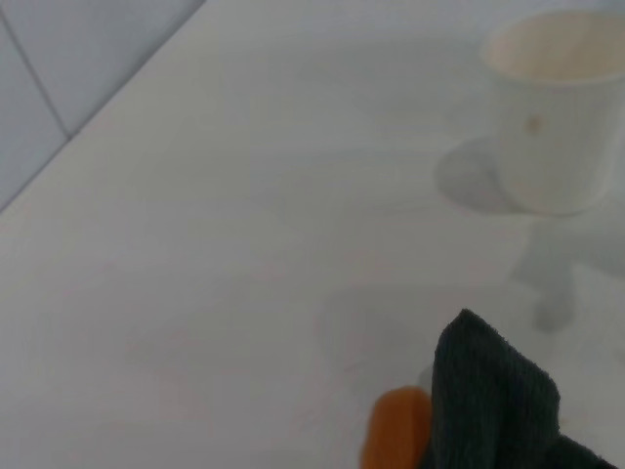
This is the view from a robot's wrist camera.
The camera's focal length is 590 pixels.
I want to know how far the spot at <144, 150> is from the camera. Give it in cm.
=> Somewhere near 42.0cm.
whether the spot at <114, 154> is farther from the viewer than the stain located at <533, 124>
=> Yes
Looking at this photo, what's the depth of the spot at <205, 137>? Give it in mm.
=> I'd estimate 420mm.
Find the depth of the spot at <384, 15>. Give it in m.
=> 0.515m or so.
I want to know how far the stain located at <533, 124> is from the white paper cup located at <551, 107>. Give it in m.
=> I'd say 0.012m.
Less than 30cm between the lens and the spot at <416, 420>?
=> Yes
